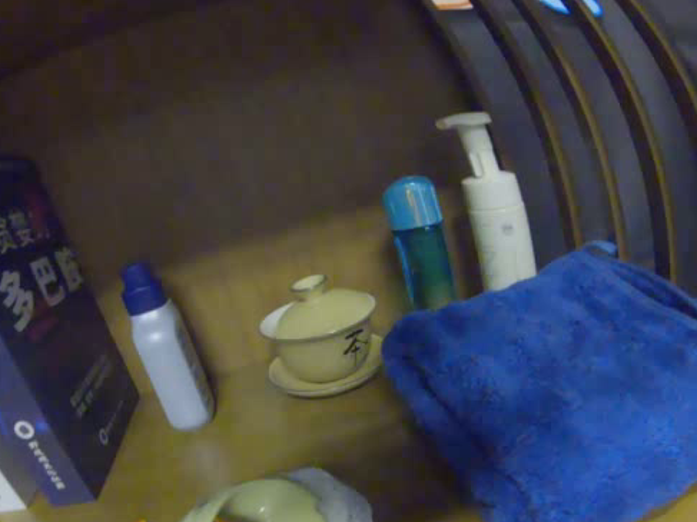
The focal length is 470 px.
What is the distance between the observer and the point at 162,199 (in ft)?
1.143

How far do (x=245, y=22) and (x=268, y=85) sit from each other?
72 mm

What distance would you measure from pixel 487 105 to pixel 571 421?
0.301 meters

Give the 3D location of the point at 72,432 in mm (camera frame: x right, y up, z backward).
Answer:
(-154, -111, -215)

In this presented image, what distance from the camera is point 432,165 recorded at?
398 millimetres

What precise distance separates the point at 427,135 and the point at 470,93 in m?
0.062

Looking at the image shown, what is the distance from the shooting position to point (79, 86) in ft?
1.049

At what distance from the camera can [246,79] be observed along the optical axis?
0.354 m

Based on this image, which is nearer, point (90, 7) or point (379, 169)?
point (90, 7)

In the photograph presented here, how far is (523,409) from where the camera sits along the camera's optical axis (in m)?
0.170

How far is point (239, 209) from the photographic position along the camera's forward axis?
0.365 metres

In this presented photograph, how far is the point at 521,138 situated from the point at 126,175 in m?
0.317

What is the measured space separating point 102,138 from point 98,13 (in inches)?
4.88

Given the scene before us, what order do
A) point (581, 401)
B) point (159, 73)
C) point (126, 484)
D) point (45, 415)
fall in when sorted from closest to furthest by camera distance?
point (581, 401) → point (45, 415) → point (126, 484) → point (159, 73)

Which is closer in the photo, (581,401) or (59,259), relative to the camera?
(581,401)

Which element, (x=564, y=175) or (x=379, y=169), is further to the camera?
(x=379, y=169)

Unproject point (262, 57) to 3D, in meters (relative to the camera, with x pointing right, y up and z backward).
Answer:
(-0.054, 0.195, -0.354)

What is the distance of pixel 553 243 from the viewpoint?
351mm

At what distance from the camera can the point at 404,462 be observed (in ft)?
0.717

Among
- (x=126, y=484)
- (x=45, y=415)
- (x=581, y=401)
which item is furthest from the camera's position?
(x=126, y=484)

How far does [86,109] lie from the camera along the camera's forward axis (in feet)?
1.062

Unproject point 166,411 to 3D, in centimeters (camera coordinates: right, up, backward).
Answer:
(-11.8, -11.4, -27.8)
